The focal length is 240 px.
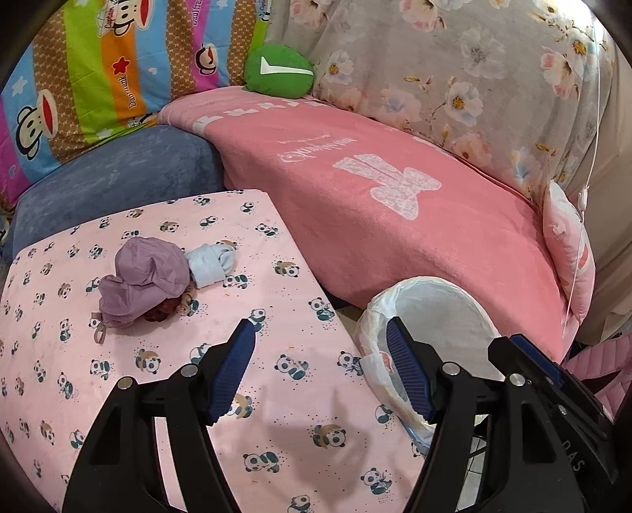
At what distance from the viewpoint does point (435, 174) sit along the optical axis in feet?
2.04

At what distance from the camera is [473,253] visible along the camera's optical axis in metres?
0.41

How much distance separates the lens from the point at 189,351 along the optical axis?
0.23 metres

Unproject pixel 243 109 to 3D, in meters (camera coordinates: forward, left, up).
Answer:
(0.711, 0.275, 0.528)

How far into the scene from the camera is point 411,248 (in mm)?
407

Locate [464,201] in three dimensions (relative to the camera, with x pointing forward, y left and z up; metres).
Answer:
(0.551, -0.377, 0.151)

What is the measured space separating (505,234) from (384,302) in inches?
17.38

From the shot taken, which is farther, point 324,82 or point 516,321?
point 324,82

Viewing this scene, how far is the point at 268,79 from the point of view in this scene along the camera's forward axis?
0.89m

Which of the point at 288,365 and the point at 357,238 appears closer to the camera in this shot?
the point at 288,365

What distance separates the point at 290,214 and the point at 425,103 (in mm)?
739

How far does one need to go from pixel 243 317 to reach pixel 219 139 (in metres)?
0.55

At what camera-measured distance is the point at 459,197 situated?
56.0cm

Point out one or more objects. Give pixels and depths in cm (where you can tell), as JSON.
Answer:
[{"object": "white-lined trash bin", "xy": [446, 308], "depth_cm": 39.2}, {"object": "blue cushion", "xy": [119, 174]}, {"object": "rolled light-blue sock", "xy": [211, 263], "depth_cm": 28.1}, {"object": "crumpled purple cloth", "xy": [144, 280], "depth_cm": 20.8}, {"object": "panda-print table", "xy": [277, 414], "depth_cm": 21.0}, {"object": "pink pillow", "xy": [569, 253]}]

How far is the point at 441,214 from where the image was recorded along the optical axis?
47.4 centimetres

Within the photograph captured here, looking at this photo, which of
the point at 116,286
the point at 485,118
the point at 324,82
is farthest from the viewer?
the point at 324,82

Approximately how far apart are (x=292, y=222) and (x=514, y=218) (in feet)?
2.19

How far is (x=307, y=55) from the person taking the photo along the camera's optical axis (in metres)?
0.91
